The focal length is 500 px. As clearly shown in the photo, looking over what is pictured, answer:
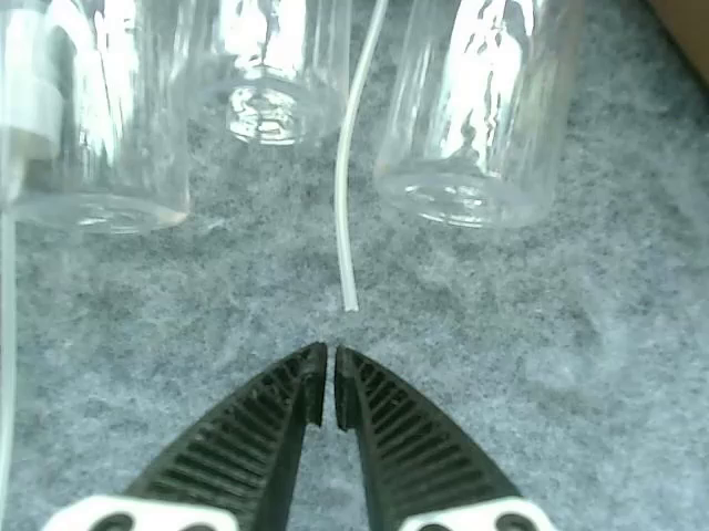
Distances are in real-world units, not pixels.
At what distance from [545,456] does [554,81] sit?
0.338 ft

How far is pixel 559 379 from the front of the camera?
0.430 ft

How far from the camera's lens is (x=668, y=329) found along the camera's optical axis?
132 mm

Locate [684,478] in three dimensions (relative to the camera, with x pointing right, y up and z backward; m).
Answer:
(0.080, -0.054, -0.126)

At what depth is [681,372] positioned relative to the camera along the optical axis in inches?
5.12

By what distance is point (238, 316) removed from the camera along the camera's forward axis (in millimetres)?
137

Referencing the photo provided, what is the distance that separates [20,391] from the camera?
0.449 ft

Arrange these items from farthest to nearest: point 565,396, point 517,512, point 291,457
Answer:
1. point 565,396
2. point 291,457
3. point 517,512

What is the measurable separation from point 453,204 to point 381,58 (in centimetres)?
4.9

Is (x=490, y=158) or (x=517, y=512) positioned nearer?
(x=517, y=512)

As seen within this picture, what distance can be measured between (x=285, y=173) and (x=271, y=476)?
0.281ft

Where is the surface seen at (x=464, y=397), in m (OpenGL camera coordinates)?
(0.026, -0.035, -0.131)

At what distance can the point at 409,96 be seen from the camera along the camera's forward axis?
0.144 meters

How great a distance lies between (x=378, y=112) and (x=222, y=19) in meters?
0.054

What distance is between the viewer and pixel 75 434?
0.134m

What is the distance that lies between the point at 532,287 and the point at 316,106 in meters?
0.079

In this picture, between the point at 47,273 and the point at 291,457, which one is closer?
the point at 291,457

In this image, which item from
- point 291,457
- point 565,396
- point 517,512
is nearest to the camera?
point 517,512

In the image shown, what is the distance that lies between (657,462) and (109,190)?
0.165 meters

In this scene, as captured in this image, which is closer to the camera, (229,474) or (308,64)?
(229,474)

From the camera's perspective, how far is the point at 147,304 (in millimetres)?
139

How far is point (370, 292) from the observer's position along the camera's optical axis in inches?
5.37

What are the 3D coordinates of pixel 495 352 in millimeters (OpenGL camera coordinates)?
(34, -23, -133)
